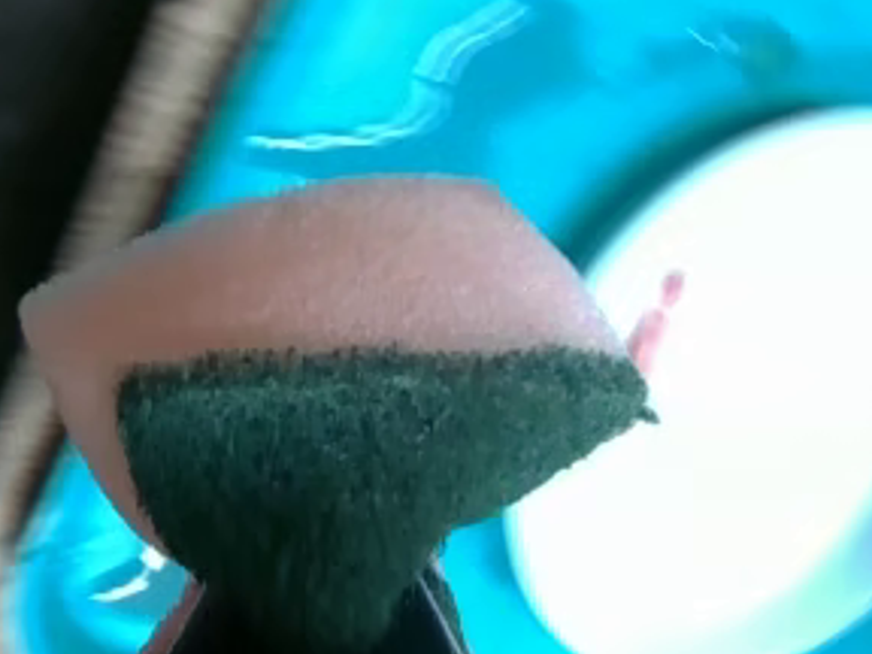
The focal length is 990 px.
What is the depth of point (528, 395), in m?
0.07
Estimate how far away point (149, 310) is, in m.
0.08
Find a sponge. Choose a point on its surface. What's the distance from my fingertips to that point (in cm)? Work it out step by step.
Where the fingertips would meet: at (300, 590), depth ≈ 9.5 cm
Sponge: at (316, 461), depth ≈ 7.0 cm
Forward = object depth - fingertip depth = 7.0 - 9.5 = -2.5 cm
Right of the fingertips ≈ 0.1 cm
Down from the fingertips ≈ -1.8 cm
Distance = √(forward² + right² + down²) = √((-2.5)² + 0.1² + (-1.8)²) = 3.1 cm
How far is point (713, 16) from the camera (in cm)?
25.9
